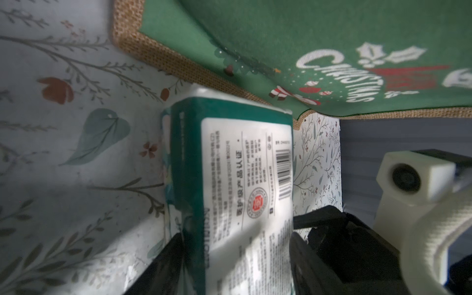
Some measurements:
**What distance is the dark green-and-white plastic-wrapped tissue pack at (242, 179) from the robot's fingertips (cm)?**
Distance from the claw tips to the dark green-and-white plastic-wrapped tissue pack at (242, 179) is estimated at 3.5 centimeters.

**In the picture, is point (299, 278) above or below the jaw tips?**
In the picture, point (299, 278) is below the jaw tips.

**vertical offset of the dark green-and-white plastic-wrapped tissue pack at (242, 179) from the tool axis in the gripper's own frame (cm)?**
The up/down move of the end effector in its own frame that lines it up with the dark green-and-white plastic-wrapped tissue pack at (242, 179) is 3.4 centimeters up.

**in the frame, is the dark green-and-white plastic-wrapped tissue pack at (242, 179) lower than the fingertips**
No.

